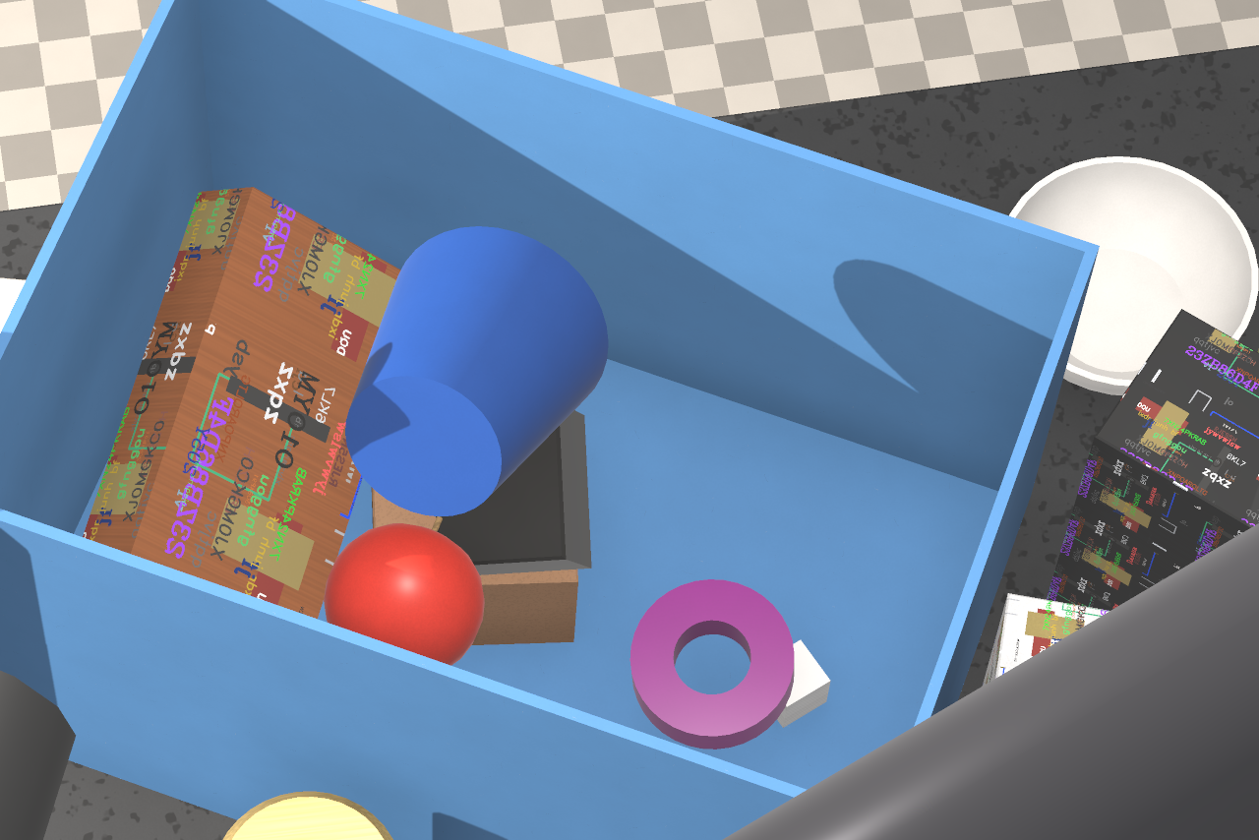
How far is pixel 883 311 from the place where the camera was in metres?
1.844

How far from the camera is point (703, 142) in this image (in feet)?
5.834

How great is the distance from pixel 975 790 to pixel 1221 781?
0.068 meters

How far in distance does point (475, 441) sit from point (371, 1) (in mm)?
1285

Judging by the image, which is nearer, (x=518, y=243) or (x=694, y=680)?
(x=518, y=243)

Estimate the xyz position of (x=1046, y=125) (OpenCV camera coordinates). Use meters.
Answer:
(0.187, -0.132, 2.031)

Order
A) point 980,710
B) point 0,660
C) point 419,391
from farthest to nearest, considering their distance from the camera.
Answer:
1. point 0,660
2. point 419,391
3. point 980,710

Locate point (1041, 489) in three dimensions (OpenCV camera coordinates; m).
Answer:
(0.177, 0.030, 1.948)

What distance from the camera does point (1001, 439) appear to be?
6.240ft

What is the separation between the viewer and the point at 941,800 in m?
1.105

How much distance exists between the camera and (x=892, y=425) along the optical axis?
192.5cm

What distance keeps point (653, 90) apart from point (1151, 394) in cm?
119.1

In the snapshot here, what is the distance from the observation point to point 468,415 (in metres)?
1.684

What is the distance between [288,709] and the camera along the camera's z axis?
173.8 centimetres

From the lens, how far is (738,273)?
185.9 cm

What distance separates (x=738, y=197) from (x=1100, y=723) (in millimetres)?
702

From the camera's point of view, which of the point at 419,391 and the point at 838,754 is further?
the point at 838,754

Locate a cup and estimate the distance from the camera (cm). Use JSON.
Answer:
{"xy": [472, 368], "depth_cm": 168.9}
